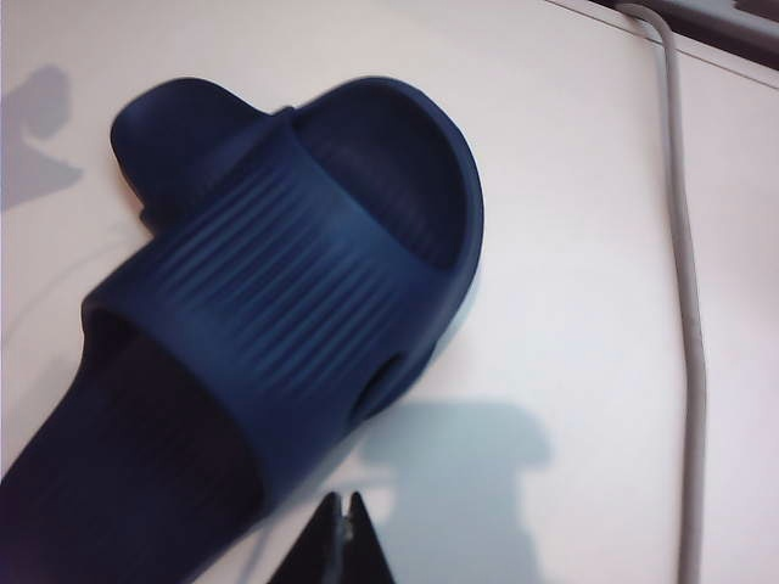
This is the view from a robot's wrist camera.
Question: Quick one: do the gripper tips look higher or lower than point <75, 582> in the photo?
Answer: higher

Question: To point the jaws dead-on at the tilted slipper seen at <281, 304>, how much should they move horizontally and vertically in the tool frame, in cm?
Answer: 3.3 cm left; 2.4 cm down

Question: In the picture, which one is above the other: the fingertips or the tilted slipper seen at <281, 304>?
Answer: the tilted slipper seen at <281, 304>

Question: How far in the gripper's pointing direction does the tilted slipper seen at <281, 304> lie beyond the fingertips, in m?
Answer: 0.099 m

